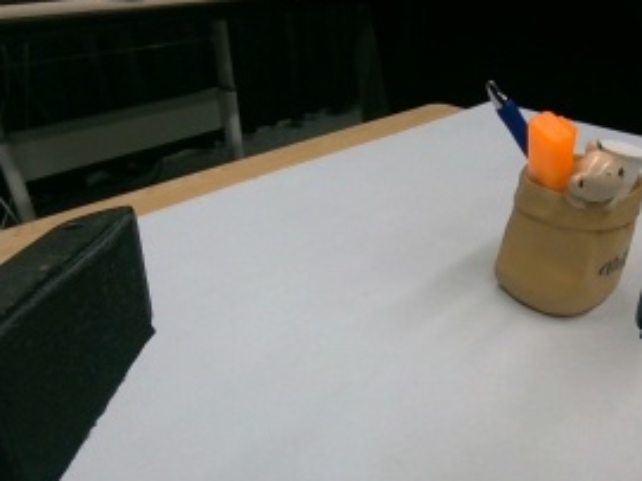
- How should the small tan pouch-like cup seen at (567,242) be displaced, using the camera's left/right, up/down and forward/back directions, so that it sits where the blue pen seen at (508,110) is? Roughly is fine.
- Left: 3 cm, up: 8 cm, forward: 2 cm
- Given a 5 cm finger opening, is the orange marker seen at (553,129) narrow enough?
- Yes
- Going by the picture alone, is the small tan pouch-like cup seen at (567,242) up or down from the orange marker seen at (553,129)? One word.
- Down
